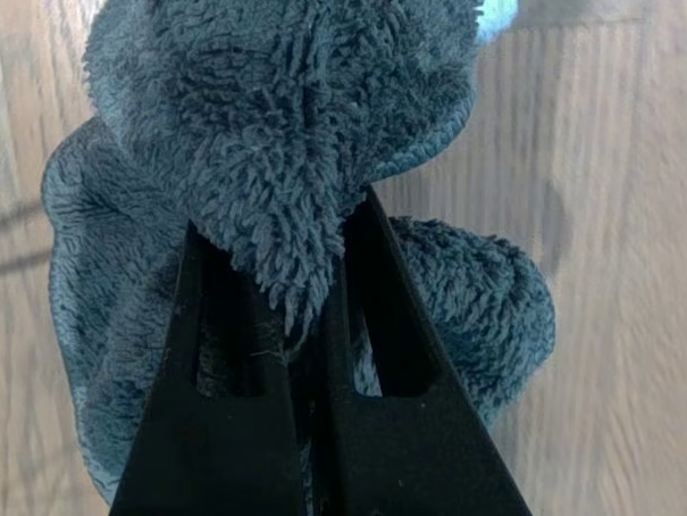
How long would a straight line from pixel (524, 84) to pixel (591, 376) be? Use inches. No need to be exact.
5 inches
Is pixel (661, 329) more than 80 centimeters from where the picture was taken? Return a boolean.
false
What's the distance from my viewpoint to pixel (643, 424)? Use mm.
371 millimeters
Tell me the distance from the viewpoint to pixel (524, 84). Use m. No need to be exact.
0.30 meters
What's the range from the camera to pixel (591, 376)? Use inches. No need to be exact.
14 inches
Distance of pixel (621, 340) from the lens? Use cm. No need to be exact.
35 centimeters
